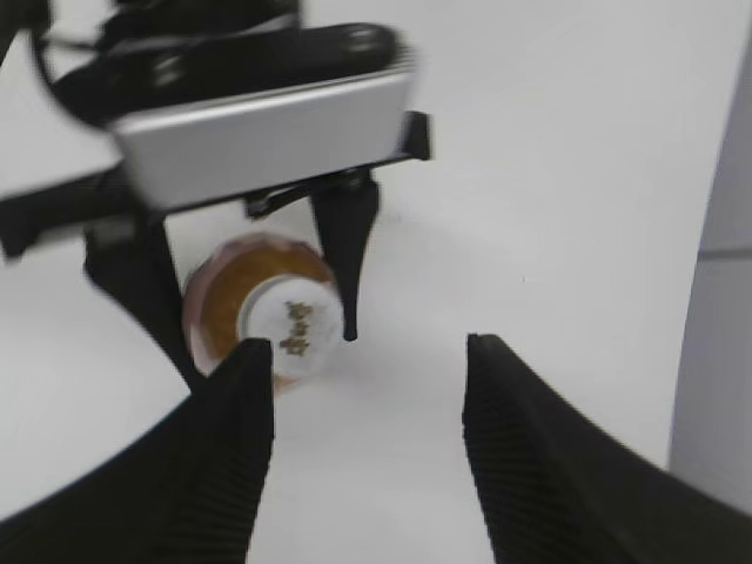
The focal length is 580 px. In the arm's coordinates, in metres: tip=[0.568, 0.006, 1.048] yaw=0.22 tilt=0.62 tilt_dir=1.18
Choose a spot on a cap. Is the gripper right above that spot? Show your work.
Cap: pixel (295, 328)
Spot straight below the gripper: (294, 357)
Offset right in the picture ≈ 0.001 m
Offset up in the picture ≈ 0.009 m
Picture right, in the arm's axes = (cos(yaw), sin(yaw)) = (cos(0.22), sin(0.22)) = (0.976, 0.218)
Picture up, in the arm's axes = (-sin(yaw), cos(yaw)) = (-0.218, 0.976)
Move = offset right · picture right + offset up · picture up = 0.001 · (0.976, 0.218) + 0.009 · (-0.218, 0.976) = (-0.001, 0.009) m
Goal = tip + move = (0.568, 0.006) + (-0.001, 0.009) = (0.567, 0.015) m
Distance to move = √((-0.001)² + 0.009²) = 0.009 m
Lined up (within 0.02 m)? 0.009 < 0.02, so yes
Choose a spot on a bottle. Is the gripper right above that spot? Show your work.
Bottle: pixel (229, 295)
Spot straight below the gripper: (294, 357)
Offset right in the picture ≈ -0.012 m
Offset up in the picture ≈ 0.020 m
Picture right, in the arm's axes = (cos(yaw), sin(yaw)) = (cos(0.22), sin(0.22)) = (0.976, 0.218)
Picture up, in the arm's axes = (-sin(yaw), cos(yaw)) = (-0.218, 0.976)
Move = offset right · picture right + offset up · picture up = -0.012 · (0.976, 0.218) + 0.020 · (-0.218, 0.976) = (-0.016, 0.017) m
Goal = tip + move = (0.568, 0.006) + (-0.016, 0.017) = (0.552, 0.023) m
Distance to move = √((-0.016)² + 0.017²) = 0.023 m
Lined up (within 0.02 m)? 0.023 ≥ 0.02, so no
